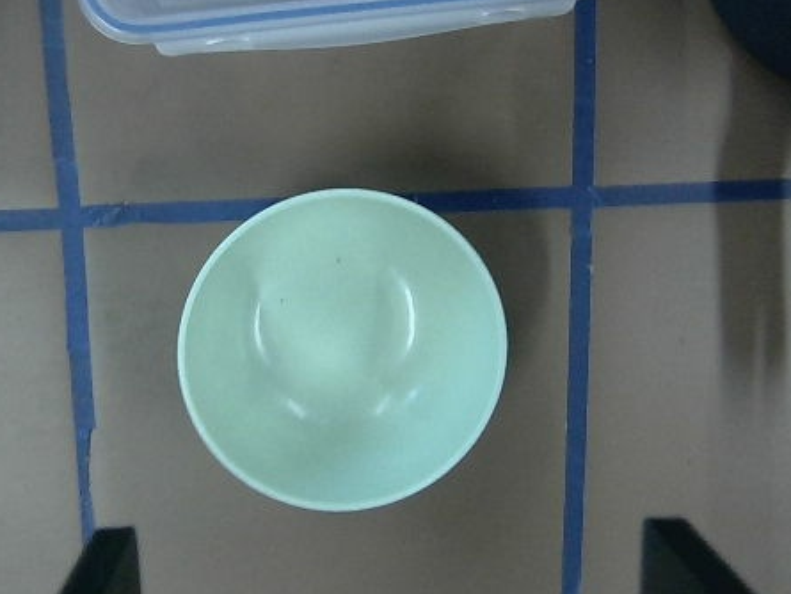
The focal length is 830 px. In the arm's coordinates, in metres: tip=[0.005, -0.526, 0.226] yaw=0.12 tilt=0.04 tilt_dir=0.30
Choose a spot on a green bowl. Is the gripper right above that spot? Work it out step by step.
Green bowl: pixel (342, 345)
Spot straight below the gripper: (330, 314)
Gap right in the image ≈ 0.005 m
Gap up in the image ≈ -0.016 m
Image right, in the arm's axes = (cos(yaw), sin(yaw)) = (cos(0.12), sin(0.12)) = (0.993, 0.120)
Image up, in the arm's axes = (-sin(yaw), cos(yaw)) = (-0.120, 0.993)
Move = gap right × image right + gap up × image up = 0.005 × (0.993, 0.120) + (-0.016) × (-0.120, 0.993) = (0.007, -0.015) m
Target = tip + move = (0.005, -0.526) + (0.007, -0.015) = (0.012, -0.541) m
Distance to move = √(0.007² + (-0.015)²) = 0.017 m
Lined up (within 0.02 m)? 0.017 < 0.02, so yes
